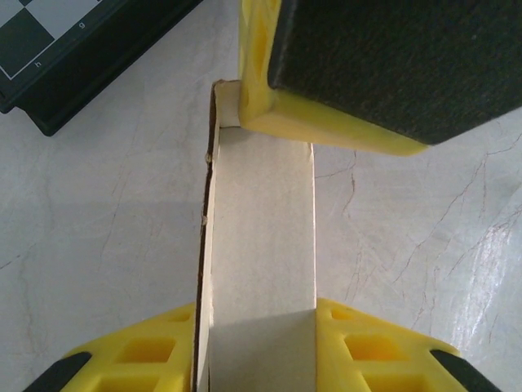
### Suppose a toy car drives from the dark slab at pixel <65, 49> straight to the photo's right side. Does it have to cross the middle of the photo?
yes

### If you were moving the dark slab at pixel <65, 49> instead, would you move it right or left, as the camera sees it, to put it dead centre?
right

